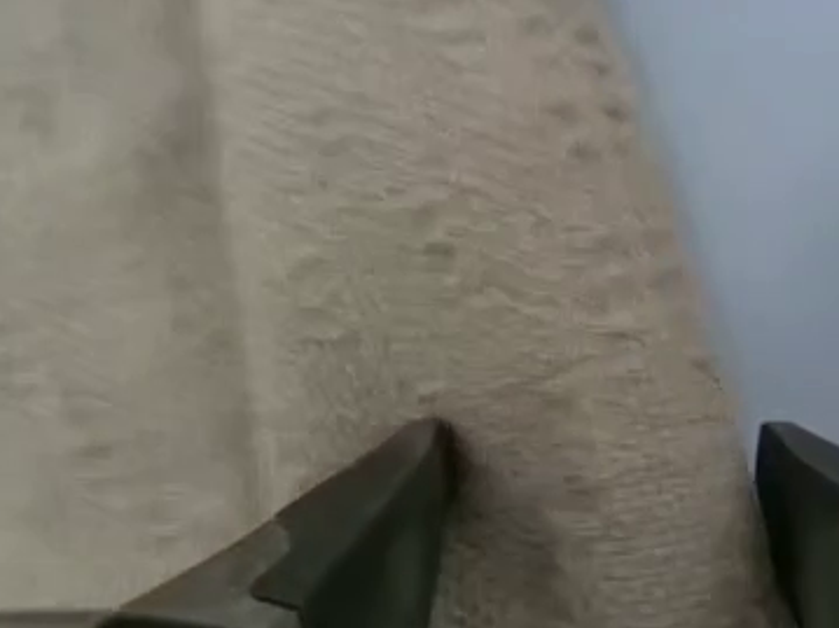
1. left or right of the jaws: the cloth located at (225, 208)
Left
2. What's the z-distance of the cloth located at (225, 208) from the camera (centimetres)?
12.5 cm
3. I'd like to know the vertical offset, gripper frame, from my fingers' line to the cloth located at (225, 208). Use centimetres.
Up by 3.2 cm
